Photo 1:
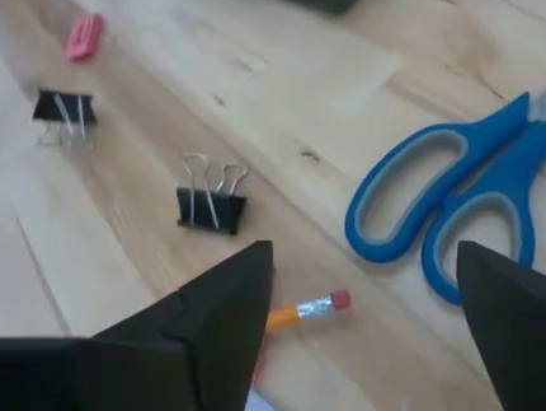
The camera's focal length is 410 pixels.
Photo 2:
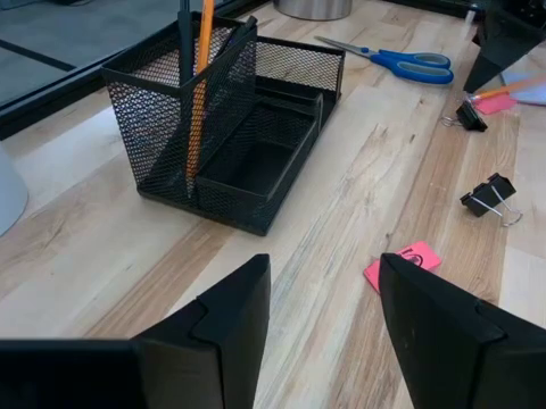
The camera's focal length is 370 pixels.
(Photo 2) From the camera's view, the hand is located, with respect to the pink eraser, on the left.
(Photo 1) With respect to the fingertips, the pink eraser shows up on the left side of the frame.
